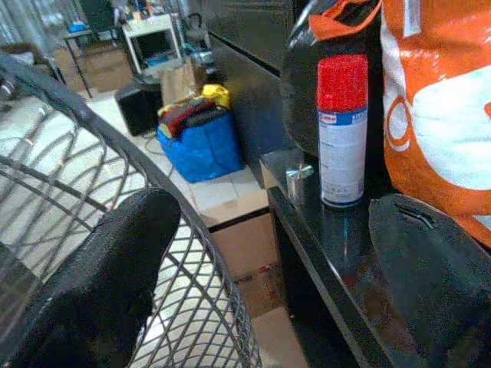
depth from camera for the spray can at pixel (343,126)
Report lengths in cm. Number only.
36.4
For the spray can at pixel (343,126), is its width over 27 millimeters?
yes
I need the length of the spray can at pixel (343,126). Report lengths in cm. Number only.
19.0
